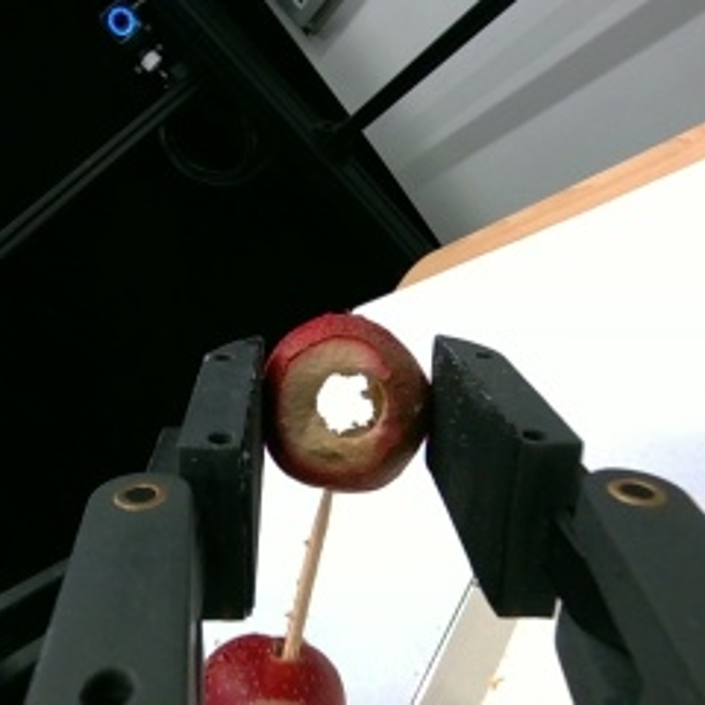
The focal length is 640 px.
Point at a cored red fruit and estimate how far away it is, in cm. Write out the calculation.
Location: (348, 462)
Opposite edges: (346, 315), (346, 489)
Apparent size = 489 − 315 = 174 px
Real size ≈ 2.3 cm
Depth = focal length × real size / apparent size = 640 × 2.3 / 174 = 8.5 cm
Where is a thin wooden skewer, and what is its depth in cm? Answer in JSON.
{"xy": [292, 647], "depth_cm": 11.8}
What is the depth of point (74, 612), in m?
0.052
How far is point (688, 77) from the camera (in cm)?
128.5
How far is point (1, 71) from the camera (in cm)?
130.9
